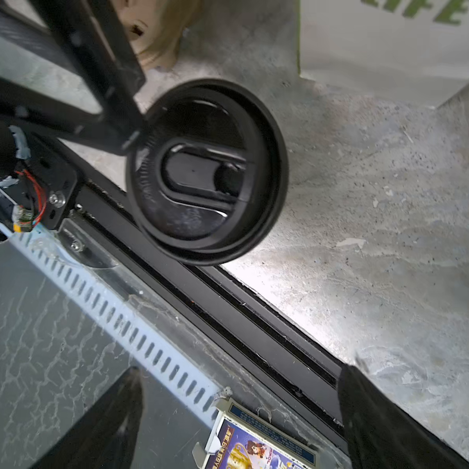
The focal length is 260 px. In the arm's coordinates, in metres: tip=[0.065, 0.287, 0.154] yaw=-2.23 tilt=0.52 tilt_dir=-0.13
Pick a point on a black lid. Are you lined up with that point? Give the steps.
Black lid: at (207, 170)
Where the gripper would land: (283, 286)
Offset right in the image ≈ -0.020 m
Offset up in the image ≈ 0.075 m
Image right, in the arm's axes = (cos(yaw), sin(yaw)) = (cos(-2.23), sin(-2.23)) = (-0.612, -0.790)
Image up, in the arm's axes = (-sin(yaw), cos(yaw)) = (0.790, -0.612)
Move = offset right × image right + offset up × image up = -0.020 × (-0.612, -0.790) + 0.075 × (0.790, -0.612) = (0.071, -0.030) m
Target = tip + move = (0.065, 0.287) + (0.071, -0.030) = (0.136, 0.257) m
Distance to move = √(0.071² + (-0.030)²) = 0.077 m
Lined up (within 0.02 m)? 0.077 ≥ 0.02, so no
